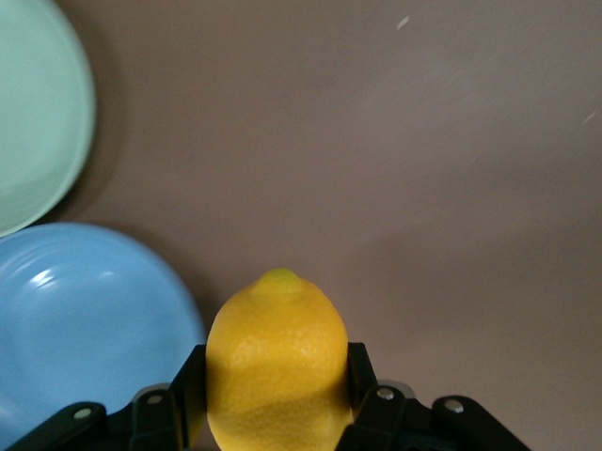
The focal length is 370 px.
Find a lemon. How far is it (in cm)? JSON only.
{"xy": [277, 340], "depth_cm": 13.8}
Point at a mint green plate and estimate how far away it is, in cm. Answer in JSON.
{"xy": [47, 85], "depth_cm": 27.2}
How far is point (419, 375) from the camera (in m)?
0.293
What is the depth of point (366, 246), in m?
0.284
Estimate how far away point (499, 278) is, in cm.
28.4
